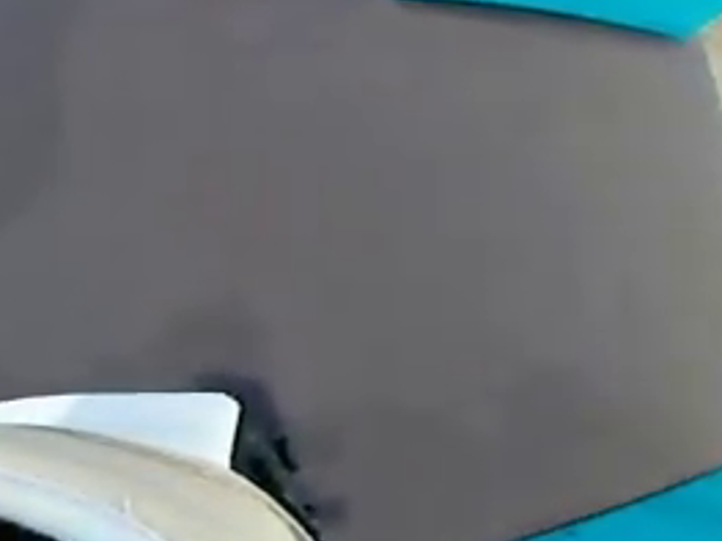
The point at (26,31) appears at a camera distance of 33.8 cm.
The camera is separated from the point at (668,210) by 44.0 cm.
The straight-line distance between the point at (133,94) and the point at (80,152) is 5.1 cm.
In this image, the depth of the point at (300,17) is roughly 38.5 cm.
